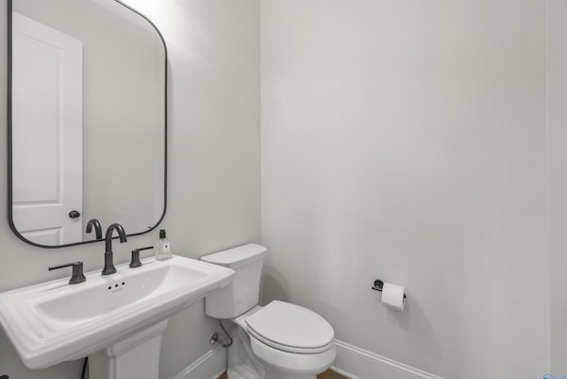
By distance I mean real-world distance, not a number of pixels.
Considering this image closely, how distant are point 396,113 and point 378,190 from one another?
46cm

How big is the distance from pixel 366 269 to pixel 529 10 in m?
1.51

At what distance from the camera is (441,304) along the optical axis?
4.35 ft

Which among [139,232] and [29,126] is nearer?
[29,126]

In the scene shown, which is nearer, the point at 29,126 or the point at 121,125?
the point at 29,126

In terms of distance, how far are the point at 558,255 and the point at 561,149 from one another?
1.43 feet

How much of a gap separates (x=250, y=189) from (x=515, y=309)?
1610 mm

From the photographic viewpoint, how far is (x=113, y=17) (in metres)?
1.06

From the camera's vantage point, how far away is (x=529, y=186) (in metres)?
1.14

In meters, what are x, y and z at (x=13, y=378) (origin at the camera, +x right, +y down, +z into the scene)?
(-0.90, 0.63, 0.80)

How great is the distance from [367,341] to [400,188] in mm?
974

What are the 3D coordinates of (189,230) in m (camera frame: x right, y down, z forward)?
(-0.54, 0.23, 1.37)

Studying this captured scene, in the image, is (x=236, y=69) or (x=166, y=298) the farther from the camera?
(x=236, y=69)

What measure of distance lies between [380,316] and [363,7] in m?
1.91

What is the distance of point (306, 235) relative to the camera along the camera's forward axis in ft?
5.72

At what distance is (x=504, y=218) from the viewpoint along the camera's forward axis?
119 centimetres

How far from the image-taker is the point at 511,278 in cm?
118

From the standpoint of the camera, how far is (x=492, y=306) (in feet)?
4.00

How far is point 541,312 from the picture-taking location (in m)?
1.13

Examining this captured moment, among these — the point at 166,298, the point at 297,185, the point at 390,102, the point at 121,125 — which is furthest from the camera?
the point at 297,185

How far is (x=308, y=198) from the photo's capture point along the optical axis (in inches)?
67.8

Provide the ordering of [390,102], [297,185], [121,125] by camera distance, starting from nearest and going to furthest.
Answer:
[121,125], [390,102], [297,185]

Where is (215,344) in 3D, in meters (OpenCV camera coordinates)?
(-0.43, 0.97, 1.52)
